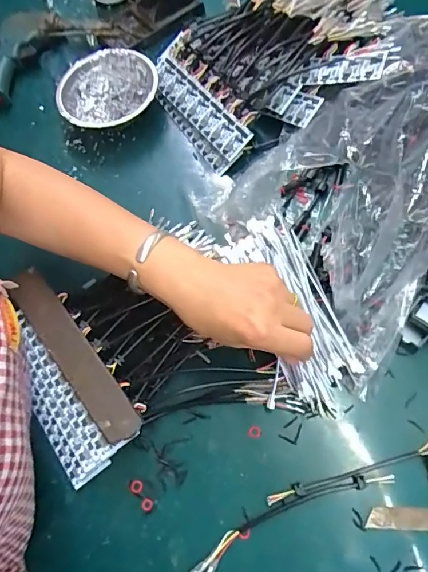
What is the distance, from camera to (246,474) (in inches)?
15.99

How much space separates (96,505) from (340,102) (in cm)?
46.7

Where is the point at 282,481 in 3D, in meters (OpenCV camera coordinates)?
(0.063, 0.178, 0.400)

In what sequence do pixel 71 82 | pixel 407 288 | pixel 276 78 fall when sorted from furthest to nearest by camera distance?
1. pixel 71 82
2. pixel 276 78
3. pixel 407 288

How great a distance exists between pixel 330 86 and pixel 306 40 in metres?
0.067

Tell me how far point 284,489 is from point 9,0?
0.793 metres

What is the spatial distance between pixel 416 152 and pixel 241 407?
11.38 inches

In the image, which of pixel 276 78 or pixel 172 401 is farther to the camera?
pixel 276 78

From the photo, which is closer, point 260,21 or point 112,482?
point 112,482

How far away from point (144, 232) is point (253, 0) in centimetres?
36.4

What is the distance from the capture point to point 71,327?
1.394 feet

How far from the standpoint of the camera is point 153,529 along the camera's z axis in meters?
0.397

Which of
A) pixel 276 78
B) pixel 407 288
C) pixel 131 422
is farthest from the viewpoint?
pixel 276 78

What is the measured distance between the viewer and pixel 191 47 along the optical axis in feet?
1.817

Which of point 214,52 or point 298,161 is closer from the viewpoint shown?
point 298,161

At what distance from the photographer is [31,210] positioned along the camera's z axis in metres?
0.388

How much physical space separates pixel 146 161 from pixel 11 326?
0.308 meters

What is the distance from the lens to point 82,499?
40.9cm

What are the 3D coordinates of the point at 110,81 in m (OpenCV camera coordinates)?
(-0.138, -0.272, 0.583)

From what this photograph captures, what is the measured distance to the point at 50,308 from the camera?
1.428 ft

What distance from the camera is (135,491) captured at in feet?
1.340

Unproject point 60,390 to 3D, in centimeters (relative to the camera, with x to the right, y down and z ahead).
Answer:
(-14.7, 10.0, 42.0)

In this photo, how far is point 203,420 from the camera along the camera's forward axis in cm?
42.7
